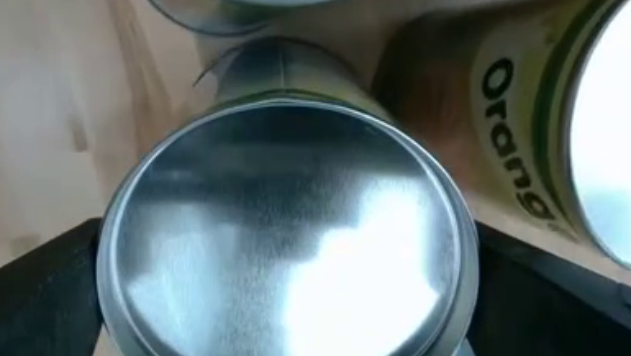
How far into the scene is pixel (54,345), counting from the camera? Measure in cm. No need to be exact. That's 7 cm.
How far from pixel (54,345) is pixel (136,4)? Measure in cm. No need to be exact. I'd say 28 cm.
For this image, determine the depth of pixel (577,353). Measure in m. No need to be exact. Roughly 0.08 m.
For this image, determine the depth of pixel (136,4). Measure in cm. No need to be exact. Around 31 cm.
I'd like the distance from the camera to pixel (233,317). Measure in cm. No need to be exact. 10 cm from the camera.
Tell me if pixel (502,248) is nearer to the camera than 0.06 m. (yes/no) no
